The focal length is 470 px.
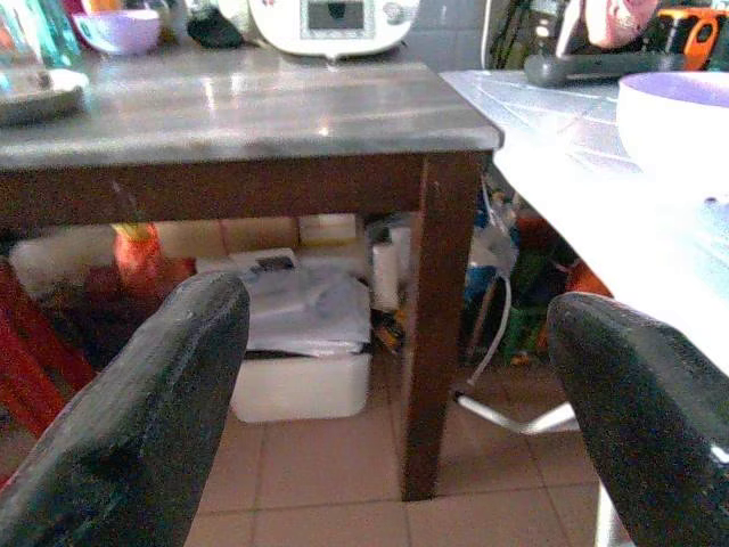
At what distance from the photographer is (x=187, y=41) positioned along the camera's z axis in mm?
954

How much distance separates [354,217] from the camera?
1063 mm

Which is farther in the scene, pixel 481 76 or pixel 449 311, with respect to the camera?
pixel 481 76

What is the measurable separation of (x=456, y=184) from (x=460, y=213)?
36 millimetres

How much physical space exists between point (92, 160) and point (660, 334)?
459 millimetres

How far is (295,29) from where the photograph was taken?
2.364 feet

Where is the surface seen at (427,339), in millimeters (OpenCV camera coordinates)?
(75, 87, 600)

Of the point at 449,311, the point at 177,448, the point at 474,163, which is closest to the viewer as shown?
the point at 177,448

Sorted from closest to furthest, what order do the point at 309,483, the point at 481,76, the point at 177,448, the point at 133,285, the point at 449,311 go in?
1. the point at 177,448
2. the point at 449,311
3. the point at 481,76
4. the point at 309,483
5. the point at 133,285

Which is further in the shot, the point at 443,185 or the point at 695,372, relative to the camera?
the point at 443,185

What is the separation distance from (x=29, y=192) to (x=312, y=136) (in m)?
0.28

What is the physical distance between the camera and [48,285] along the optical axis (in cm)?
105.9

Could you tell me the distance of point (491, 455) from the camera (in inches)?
36.51

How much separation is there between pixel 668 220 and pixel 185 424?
1.016 feet

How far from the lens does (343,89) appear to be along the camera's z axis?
0.58 meters

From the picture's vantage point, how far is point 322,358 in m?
0.89

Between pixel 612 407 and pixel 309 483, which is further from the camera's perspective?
pixel 309 483

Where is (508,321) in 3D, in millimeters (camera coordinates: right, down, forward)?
(303, 109, 1008)

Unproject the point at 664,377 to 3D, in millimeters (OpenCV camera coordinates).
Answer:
(43, 15, 66)

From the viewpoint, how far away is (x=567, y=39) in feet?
2.29

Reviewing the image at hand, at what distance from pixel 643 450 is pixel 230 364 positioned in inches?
2.80

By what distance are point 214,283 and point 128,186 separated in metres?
0.43

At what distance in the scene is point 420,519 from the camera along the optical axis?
836mm
